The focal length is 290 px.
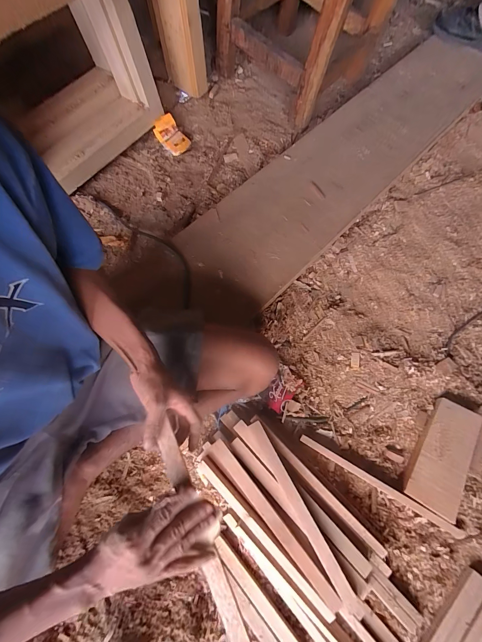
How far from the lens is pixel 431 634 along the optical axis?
1.695 feet

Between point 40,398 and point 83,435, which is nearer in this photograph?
point 40,398

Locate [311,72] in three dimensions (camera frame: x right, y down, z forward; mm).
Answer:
(178, -623, 732)

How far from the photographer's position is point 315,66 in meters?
0.716

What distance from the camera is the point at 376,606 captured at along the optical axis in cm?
53.7

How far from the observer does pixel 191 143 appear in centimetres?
84.9

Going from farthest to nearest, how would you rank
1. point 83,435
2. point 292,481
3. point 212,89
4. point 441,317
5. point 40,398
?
point 212,89
point 441,317
point 292,481
point 83,435
point 40,398

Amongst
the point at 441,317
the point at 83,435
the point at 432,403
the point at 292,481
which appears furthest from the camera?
the point at 441,317

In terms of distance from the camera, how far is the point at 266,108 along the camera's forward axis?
90.4 cm

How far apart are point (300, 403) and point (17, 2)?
0.851 metres

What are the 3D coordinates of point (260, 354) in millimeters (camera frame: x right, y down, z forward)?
(36, 60, 527)

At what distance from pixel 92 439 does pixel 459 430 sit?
72.0cm

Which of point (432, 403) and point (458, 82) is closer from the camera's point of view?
point (432, 403)

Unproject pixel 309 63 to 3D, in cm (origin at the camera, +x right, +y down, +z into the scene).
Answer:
(17.1, -64.2, 72.9)

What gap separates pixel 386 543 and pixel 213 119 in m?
1.144

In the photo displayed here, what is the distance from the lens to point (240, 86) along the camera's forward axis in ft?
2.999

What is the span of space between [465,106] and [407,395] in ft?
3.125

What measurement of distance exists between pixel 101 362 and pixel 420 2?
173.6 cm

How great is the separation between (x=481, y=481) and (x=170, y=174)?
3.401 feet

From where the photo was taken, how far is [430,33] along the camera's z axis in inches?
39.68

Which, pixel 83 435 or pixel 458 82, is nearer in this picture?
pixel 83 435

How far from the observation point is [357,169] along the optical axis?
31.81 inches

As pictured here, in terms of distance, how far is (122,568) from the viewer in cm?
34.1
